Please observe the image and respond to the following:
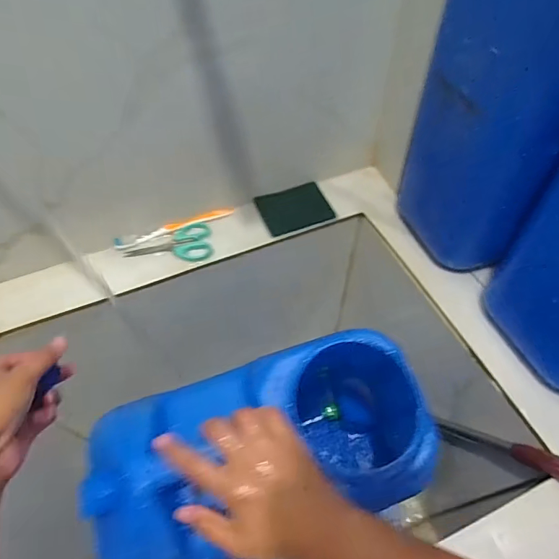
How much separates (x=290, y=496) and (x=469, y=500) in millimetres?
491

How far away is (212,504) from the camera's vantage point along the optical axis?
34.6 cm

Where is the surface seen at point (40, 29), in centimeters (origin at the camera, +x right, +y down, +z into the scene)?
(-24.1, -25.2, 43.9)

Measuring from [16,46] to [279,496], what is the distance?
492mm

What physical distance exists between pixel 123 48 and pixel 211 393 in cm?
37.6

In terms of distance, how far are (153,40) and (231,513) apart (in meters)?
0.46

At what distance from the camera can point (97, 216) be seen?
586 millimetres

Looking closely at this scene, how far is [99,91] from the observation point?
0.49 metres

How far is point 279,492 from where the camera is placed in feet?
1.10

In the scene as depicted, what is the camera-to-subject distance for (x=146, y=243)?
2.066ft

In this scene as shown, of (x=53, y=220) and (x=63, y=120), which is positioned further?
(x=53, y=220)

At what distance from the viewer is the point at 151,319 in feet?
2.12

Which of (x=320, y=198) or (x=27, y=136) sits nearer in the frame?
(x=27, y=136)

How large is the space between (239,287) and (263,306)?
49 mm

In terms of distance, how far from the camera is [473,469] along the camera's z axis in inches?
26.89

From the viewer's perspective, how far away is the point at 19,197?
52.4 cm

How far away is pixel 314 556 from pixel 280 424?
3.82 inches

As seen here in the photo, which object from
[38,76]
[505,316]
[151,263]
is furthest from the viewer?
[151,263]

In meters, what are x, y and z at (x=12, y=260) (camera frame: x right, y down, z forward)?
(-0.357, -0.026, 0.583)

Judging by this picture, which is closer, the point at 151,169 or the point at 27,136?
the point at 27,136

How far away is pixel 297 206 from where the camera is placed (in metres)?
0.67

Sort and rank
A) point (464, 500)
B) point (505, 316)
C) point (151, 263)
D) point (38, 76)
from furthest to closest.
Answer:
point (464, 500)
point (151, 263)
point (505, 316)
point (38, 76)

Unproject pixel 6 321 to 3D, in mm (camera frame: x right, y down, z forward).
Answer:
(-363, 56, 579)
